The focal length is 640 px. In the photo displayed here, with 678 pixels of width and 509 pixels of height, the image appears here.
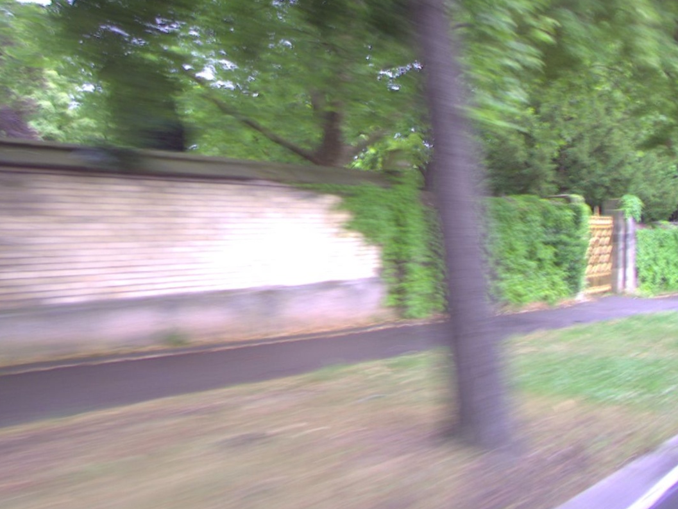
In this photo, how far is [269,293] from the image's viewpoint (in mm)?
9882

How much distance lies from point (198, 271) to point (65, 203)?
7.30 ft

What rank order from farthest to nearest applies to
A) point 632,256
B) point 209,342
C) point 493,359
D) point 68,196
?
point 632,256 → point 209,342 → point 493,359 → point 68,196

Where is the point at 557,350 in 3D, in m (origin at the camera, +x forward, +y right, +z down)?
(8.68, 2.70, 1.17)

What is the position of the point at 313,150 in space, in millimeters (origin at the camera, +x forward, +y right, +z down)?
(14161, -600, -2212)

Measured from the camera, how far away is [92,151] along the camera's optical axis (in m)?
7.38

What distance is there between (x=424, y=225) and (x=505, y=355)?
450 cm

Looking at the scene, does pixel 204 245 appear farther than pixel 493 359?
Yes

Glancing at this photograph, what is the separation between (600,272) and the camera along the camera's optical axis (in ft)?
69.7

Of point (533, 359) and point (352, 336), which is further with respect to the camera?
point (352, 336)

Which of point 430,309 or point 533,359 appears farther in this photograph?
point 430,309

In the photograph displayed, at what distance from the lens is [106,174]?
24.9ft

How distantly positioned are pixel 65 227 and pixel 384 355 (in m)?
4.41

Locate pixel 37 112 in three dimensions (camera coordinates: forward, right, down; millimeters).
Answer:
(13727, -6911, -3167)

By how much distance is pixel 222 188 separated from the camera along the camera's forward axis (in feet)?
30.1

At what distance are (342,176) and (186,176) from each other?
133 inches

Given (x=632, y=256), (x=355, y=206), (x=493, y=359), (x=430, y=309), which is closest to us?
(x=493, y=359)

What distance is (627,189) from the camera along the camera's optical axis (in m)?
22.9

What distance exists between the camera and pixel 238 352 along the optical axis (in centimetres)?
835

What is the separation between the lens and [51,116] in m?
14.6

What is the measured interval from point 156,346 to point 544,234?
12.0 m

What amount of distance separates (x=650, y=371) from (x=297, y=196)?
5386mm

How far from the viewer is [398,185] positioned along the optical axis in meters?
35.8
